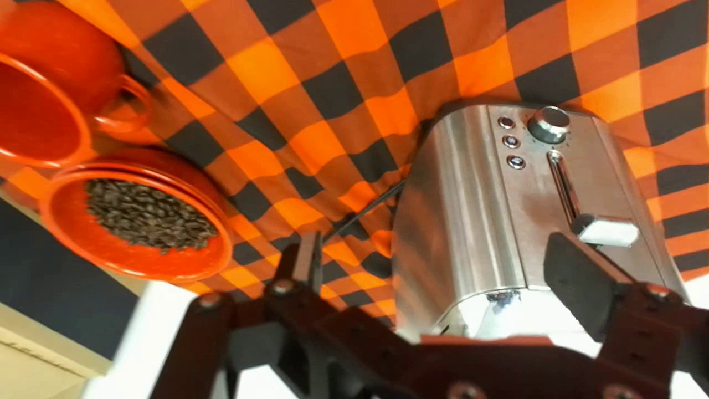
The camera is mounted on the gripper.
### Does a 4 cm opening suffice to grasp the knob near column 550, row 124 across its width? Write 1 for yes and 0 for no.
1

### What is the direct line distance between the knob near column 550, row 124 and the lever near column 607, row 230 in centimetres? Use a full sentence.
A straight line from the knob near column 550, row 124 to the lever near column 607, row 230 would be 8.1 cm long.

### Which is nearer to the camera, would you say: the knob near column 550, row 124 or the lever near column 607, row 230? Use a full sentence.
Measured from the camera, the closer of the knob near column 550, row 124 and the lever near column 607, row 230 is the lever.

